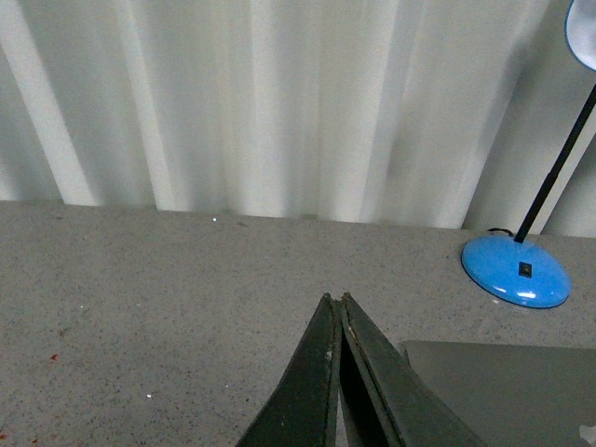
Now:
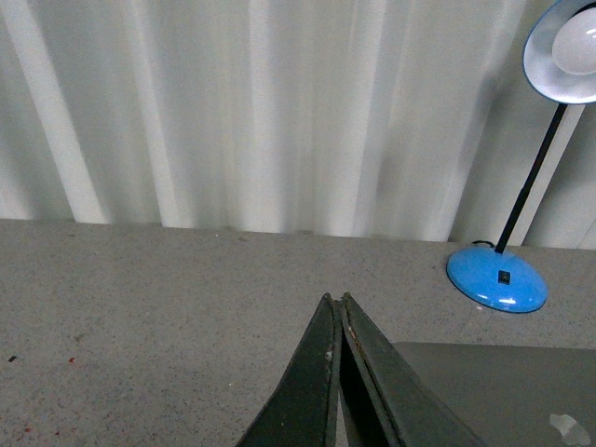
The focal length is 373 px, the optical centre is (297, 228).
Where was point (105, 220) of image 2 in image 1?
[96, 202]
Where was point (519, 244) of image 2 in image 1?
[538, 232]
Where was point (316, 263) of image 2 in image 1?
[321, 251]
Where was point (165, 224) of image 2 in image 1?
[159, 207]
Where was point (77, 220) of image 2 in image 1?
[66, 202]
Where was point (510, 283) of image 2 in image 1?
[532, 276]
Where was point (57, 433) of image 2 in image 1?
[35, 441]
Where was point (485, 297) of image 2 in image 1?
[503, 290]
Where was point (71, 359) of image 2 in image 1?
[53, 357]
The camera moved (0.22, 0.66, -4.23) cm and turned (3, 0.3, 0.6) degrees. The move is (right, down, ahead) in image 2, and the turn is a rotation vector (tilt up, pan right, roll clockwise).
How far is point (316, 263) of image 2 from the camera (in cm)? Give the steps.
Match in image 1: (321, 251)
Lens distortion: small
With the camera's turn undone = (321, 251) rotated by (-3, -0.3, -0.6) degrees = (319, 270)
Parallax in y = 270 - 263 = 7 px, too small to triangulate
Depth by eye ≈ 57.6 cm
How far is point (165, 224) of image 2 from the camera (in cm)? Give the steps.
Match in image 1: (159, 207)
Lens distortion: small
With the camera's turn undone = (159, 207) rotated by (-3, -0.3, -0.6) degrees = (157, 228)
Parallax in x = 157 - 165 = -8 px, too small to triangulate
Depth by eye ≈ 65.0 cm
